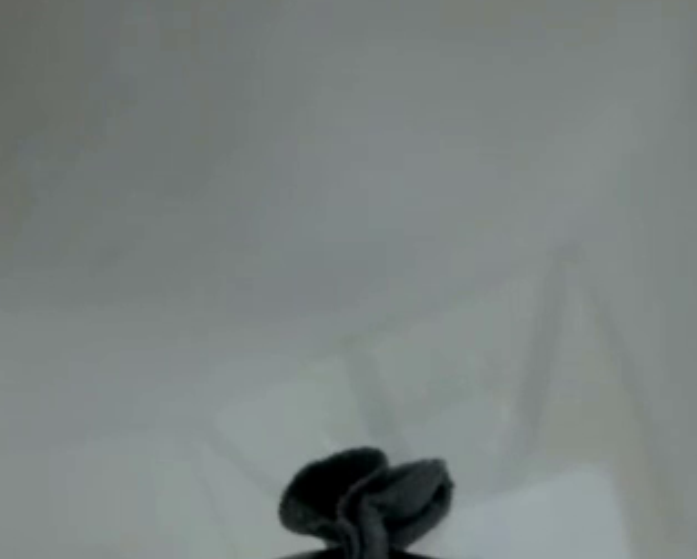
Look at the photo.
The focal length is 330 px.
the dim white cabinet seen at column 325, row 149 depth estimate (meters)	0.167
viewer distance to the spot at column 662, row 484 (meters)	0.088
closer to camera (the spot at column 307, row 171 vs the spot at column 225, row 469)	spot at column 225, row 469
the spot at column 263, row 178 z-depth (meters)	0.169
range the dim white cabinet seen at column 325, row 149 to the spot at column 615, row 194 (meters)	0.137
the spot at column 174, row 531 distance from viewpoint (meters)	0.127
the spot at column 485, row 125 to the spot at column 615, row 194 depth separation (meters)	0.024
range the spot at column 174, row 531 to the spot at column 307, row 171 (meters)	0.191
